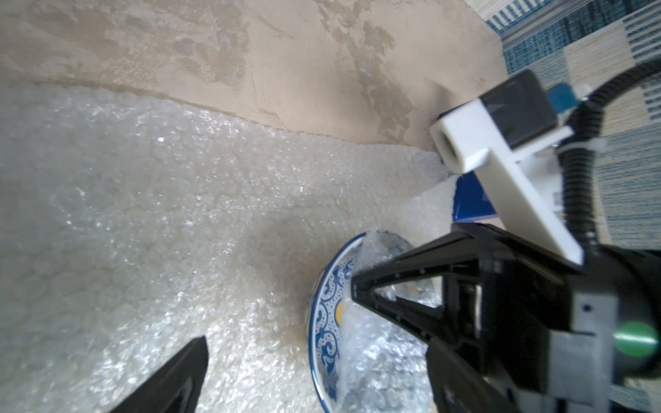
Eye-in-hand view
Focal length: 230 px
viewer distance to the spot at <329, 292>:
15.4 cm
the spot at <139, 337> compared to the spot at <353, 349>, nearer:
the spot at <139, 337>
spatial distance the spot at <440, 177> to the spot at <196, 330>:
29.7 cm
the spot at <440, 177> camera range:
29.8 cm
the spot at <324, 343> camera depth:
14.9 cm
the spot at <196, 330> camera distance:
13.9 cm
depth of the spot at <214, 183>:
15.3 cm
